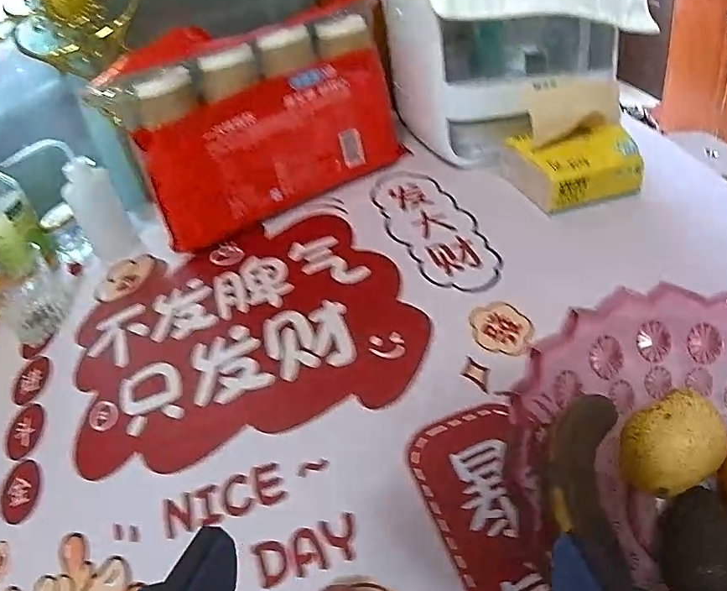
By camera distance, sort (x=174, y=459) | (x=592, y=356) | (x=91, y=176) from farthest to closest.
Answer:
1. (x=91, y=176)
2. (x=174, y=459)
3. (x=592, y=356)

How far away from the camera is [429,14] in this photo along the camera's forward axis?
1.515 feet

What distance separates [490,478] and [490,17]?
0.413 metres

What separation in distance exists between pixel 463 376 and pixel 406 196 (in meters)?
0.258

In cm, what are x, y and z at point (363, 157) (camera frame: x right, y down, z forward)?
(-0.1, -16.2, 58.9)

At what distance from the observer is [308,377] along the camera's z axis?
39.7cm

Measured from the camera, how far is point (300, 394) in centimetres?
38.6

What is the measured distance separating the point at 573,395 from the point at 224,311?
31.6cm

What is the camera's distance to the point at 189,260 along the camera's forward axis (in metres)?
0.542

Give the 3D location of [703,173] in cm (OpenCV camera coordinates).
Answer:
(43.3, -18.3, 55.7)

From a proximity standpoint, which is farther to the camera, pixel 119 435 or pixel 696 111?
pixel 696 111

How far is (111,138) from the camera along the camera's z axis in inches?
25.09

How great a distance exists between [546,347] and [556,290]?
147 mm

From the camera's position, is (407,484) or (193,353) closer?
(407,484)

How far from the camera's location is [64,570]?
0.297 metres

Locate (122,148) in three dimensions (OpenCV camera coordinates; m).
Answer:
(-0.333, -0.219, 0.649)

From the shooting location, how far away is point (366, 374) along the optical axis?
39.0cm

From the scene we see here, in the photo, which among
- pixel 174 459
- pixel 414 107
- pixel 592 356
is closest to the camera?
pixel 592 356

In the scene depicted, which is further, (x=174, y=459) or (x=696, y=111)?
(x=696, y=111)

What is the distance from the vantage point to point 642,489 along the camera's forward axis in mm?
258

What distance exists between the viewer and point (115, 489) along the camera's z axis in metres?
0.345

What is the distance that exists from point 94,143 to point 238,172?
0.947 ft

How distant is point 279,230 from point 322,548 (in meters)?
0.352
